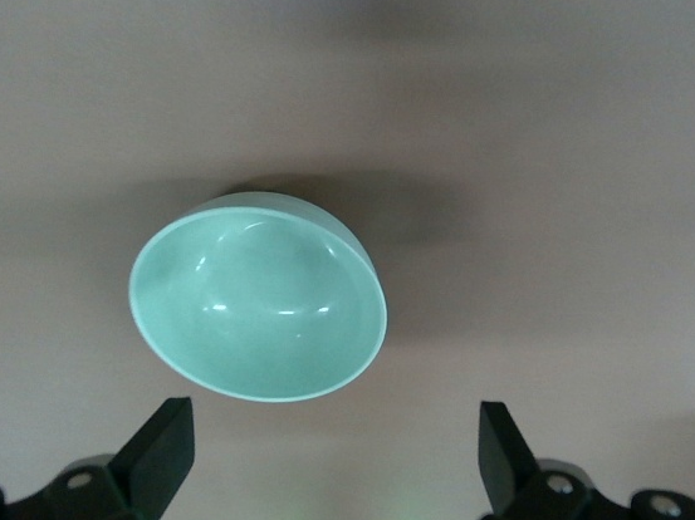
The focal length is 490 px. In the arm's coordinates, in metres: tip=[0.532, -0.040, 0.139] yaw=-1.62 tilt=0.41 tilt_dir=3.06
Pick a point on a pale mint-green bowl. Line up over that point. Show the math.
Pale mint-green bowl: at (257, 295)
Going straight down, the gripper lands at: (354, 214)
Gap right in the image ≈ -0.062 m
Gap up in the image ≈ -0.054 m
Image right, in the arm's axes = (cos(yaw), sin(yaw)) = (cos(-1.62), sin(-1.62)) = (-0.049, -0.999)
Image up, in the arm's axes = (-sin(yaw), cos(yaw)) = (0.999, -0.049)
Move = gap right · image right + gap up · image up = -0.062 · (-0.049, -0.999) + (-0.054) · (0.999, -0.049) = (-0.051, 0.065) m
Goal = tip + move = (0.532, -0.040) + (-0.051, 0.065) = (0.481, 0.025) m
Length of the move = √((-0.051)² + 0.065²) = 0.083 m
Lined up before moving (within 0.02 m)? 0.083 ≥ 0.02, so no
